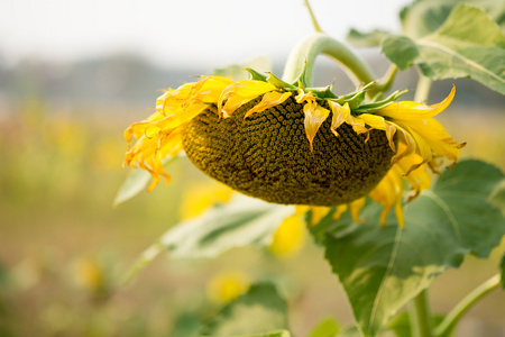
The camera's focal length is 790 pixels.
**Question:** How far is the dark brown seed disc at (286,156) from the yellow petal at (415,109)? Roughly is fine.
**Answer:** 0.10 m

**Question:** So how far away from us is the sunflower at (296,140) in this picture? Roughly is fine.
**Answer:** 0.59 m

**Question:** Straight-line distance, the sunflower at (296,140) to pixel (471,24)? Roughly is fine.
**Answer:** 0.21 m

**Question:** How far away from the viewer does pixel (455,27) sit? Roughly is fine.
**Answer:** 0.70 m

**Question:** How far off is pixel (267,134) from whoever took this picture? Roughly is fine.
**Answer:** 0.59 m

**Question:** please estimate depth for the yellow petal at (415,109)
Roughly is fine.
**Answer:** 0.58 m

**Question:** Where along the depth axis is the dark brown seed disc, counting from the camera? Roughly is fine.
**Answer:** 0.59 m

